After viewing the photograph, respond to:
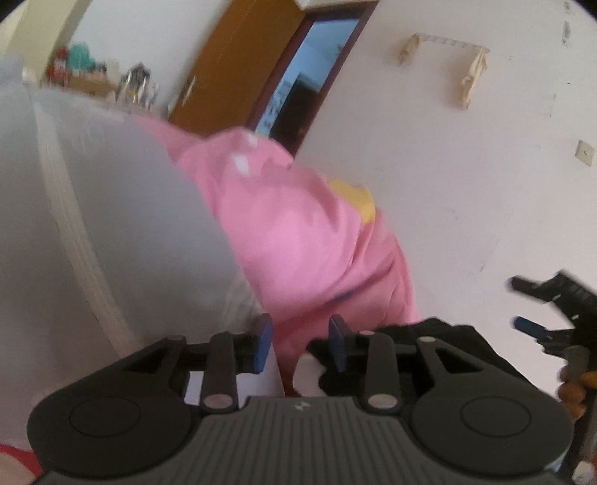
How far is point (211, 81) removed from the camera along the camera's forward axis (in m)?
1.673

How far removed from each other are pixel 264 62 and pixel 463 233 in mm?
1984

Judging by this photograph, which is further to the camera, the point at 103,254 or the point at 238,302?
the point at 238,302

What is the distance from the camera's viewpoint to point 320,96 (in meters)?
1.610

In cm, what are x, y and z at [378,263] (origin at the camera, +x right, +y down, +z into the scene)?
(9.5, 0.8, 33.4)

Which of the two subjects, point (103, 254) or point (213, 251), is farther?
point (213, 251)

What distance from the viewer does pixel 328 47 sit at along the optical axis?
68.51 inches

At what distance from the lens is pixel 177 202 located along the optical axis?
0.136 meters

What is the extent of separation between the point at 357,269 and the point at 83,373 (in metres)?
0.271

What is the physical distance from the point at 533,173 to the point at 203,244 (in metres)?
1.235

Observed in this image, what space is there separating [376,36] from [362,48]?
13.0 cm

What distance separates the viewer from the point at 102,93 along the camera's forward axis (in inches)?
48.10

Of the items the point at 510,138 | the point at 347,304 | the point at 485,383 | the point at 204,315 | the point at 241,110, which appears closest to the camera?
the point at 485,383

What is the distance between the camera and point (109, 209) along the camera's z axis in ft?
0.353

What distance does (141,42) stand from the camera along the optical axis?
135.4 centimetres

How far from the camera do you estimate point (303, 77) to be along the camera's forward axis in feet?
6.197

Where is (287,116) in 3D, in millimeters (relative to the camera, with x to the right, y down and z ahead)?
(-101, -1082, 1978)

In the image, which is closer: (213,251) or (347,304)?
(213,251)

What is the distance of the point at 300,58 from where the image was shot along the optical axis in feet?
6.483

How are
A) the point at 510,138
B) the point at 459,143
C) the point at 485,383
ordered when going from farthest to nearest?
1. the point at 459,143
2. the point at 510,138
3. the point at 485,383

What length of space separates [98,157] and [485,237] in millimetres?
1215

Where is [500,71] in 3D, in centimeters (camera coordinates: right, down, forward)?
(93.0, -86.4, 82.6)

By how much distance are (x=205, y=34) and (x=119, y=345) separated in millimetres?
2374
